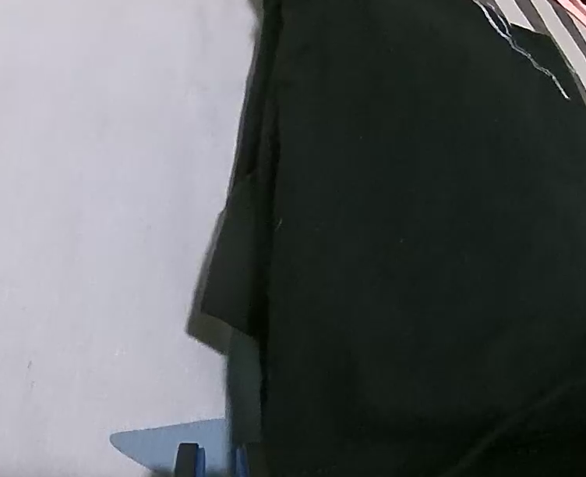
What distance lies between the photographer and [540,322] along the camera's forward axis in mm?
217

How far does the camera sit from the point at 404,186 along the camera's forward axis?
0.22 meters

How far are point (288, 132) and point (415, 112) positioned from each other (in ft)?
0.27

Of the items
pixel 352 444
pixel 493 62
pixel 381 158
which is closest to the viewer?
pixel 352 444

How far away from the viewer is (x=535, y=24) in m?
0.55

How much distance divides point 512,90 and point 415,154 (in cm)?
13.8

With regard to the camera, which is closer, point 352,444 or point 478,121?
point 352,444

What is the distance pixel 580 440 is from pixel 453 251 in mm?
118

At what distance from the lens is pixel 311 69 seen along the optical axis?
0.24 m

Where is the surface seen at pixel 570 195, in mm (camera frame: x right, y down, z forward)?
(185, -36, 281)

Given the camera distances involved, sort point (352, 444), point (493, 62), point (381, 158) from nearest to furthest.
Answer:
point (352, 444) < point (381, 158) < point (493, 62)

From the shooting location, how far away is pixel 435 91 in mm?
269

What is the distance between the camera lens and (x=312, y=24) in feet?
0.87

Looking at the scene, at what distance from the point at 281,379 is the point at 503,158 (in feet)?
0.64

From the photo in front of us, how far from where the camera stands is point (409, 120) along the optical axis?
0.814 ft

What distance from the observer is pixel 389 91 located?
254mm

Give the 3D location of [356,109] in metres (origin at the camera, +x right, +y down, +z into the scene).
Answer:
(0.033, -0.066, 0.238)

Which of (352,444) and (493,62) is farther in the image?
(493,62)

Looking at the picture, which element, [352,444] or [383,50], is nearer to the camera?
[352,444]

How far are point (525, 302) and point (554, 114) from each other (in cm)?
18.8

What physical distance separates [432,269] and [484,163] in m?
0.09

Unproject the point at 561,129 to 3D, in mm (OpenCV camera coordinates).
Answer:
(204, -90, 319)

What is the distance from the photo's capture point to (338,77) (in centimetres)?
24.6
